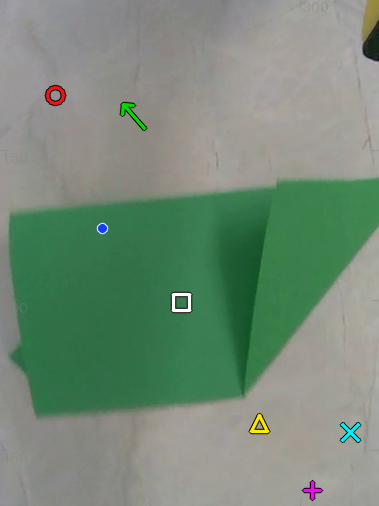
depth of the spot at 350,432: 7.7 inches
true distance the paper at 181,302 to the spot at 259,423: 2.6 inches
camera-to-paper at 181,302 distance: 8.6 inches
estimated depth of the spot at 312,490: 7.4 inches
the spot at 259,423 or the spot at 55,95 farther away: the spot at 55,95
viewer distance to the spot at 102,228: 9.1 inches
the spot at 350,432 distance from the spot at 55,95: 9.1 inches
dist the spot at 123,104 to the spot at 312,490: 8.5 inches
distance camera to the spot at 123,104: 10.0 inches
